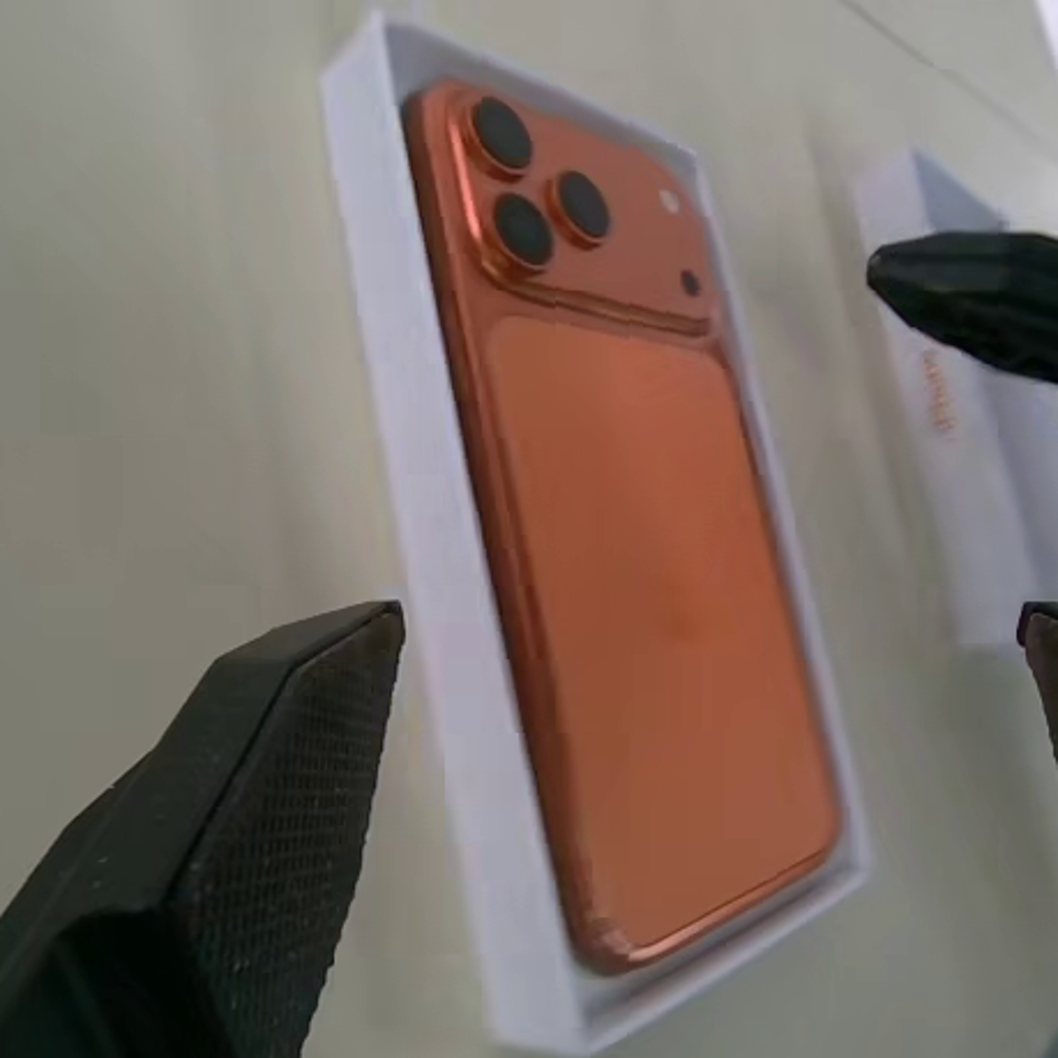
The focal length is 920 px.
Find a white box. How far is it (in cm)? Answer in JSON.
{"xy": [545, 1003], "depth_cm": 13.5}
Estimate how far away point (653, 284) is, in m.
0.194
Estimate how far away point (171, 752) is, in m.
0.066
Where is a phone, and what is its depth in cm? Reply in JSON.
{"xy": [678, 750], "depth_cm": 16.3}
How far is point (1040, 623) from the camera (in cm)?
9.8
